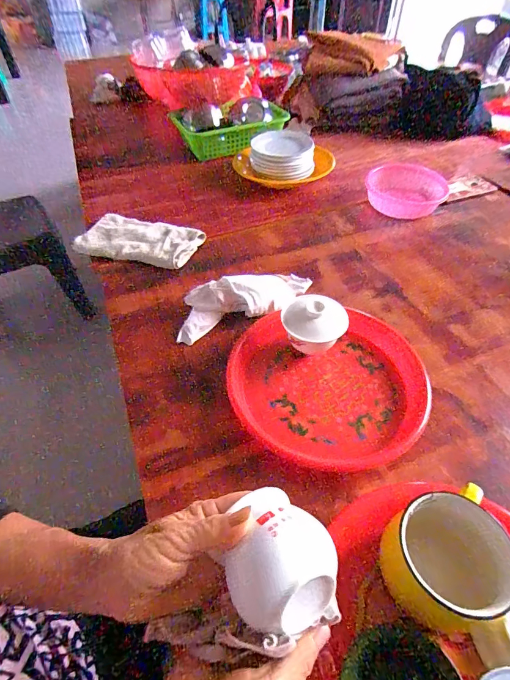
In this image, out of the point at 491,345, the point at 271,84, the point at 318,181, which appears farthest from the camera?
the point at 271,84

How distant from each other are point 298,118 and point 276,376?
0.985 metres

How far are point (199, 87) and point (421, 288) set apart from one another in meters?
0.863

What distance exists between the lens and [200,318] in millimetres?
566

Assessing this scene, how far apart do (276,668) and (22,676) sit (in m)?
0.182

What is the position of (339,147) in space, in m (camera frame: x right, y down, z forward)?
(0.237, -0.544, 1.020)

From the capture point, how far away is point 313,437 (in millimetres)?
438

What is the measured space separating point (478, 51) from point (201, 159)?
1.861 m

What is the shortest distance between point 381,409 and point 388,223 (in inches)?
18.54

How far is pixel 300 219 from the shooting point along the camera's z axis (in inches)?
30.55

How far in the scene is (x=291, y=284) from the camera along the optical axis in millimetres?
604

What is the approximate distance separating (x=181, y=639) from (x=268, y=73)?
5.084ft

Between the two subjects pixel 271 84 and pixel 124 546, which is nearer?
pixel 124 546

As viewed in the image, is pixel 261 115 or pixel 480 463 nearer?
pixel 480 463

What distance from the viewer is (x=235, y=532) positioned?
0.232 m

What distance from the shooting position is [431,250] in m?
0.694

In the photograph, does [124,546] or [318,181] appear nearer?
[124,546]

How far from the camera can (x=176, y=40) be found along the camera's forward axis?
1.270 m

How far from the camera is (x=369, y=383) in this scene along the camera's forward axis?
1.612ft

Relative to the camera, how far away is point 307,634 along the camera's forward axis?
229 mm

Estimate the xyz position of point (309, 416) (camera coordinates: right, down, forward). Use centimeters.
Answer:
(6.8, 9.7, 45.8)

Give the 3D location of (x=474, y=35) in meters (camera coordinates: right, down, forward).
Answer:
(1.128, -1.561, 1.857)

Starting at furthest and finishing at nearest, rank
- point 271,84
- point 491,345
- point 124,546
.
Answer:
point 271,84
point 491,345
point 124,546
